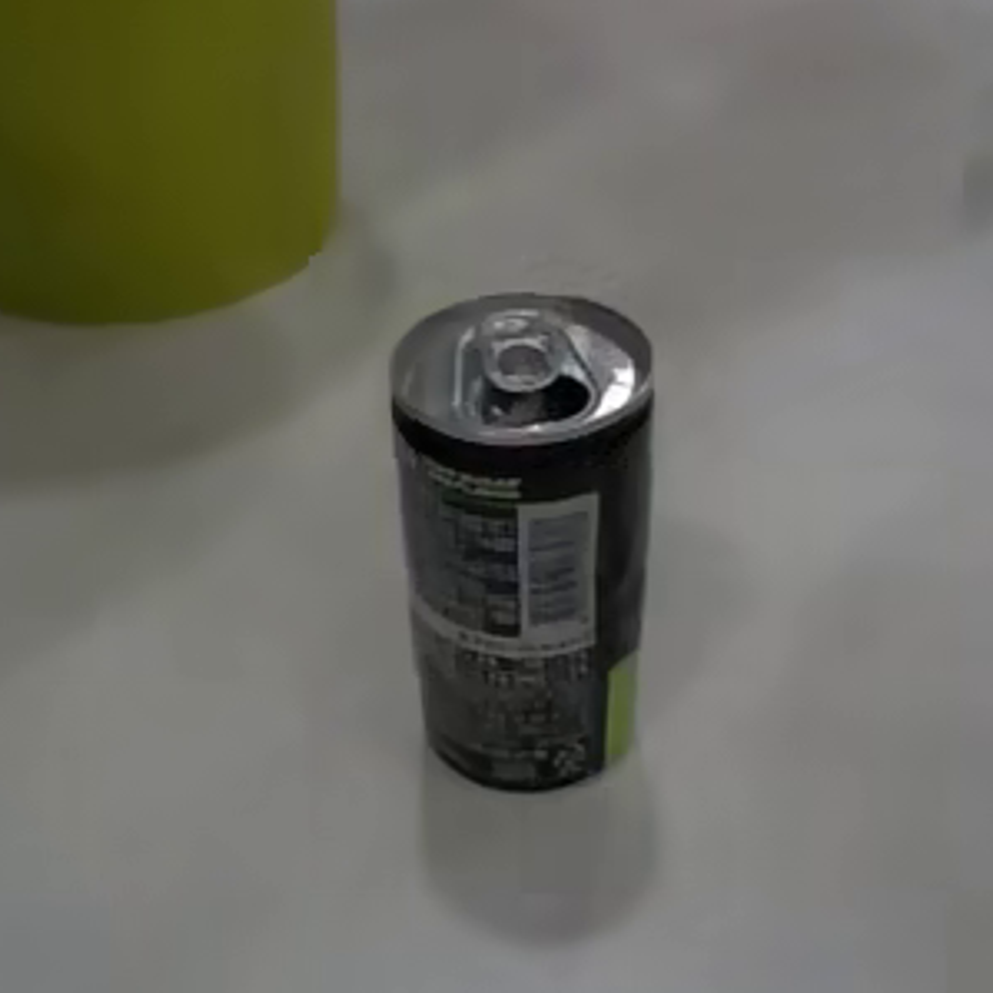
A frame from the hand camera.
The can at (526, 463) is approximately 2 inches in width.
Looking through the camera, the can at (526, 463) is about 9 inches away.
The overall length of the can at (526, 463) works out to 4 inches.
